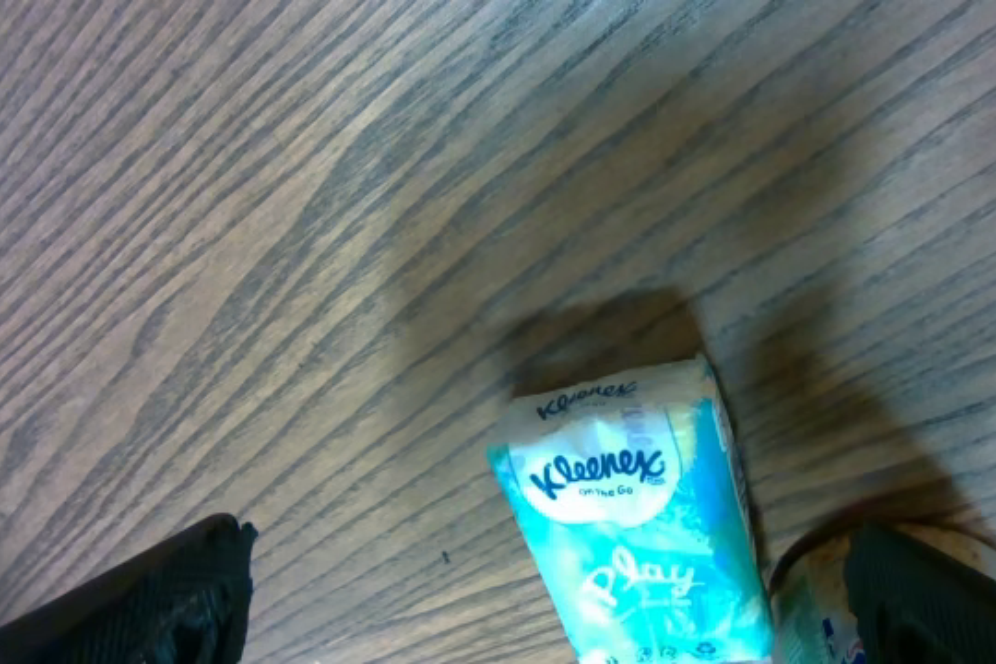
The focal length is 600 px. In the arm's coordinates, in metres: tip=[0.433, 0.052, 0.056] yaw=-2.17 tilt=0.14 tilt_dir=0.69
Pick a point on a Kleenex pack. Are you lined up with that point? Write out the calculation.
Kleenex pack: at (615, 454)
Going straight down, the gripper lands at: (586, 426)
Gap right in the picture ≈ 0.007 m
Gap up in the picture ≈ -0.005 m
Picture right, in the arm's axes = (cos(yaw), sin(yaw)) = (cos(-2.17), sin(-2.17)) = (-0.564, -0.826)
Picture up, in the arm's axes = (-sin(yaw), cos(yaw)) = (0.826, -0.564)
Move = gap right × picture right + gap up × picture up = 0.007 × (-0.564, -0.826) + (-0.005) × (0.826, -0.564) = (-0.008, -0.003) m
Goal = tip + move = (0.433, 0.052) + (-0.008, -0.003) = (0.425, 0.049) m
Distance to move = √((-0.008)² + (-0.003)²) = 0.009 m
Lined up (within 0.02 m)? 0.009 < 0.02, so yes
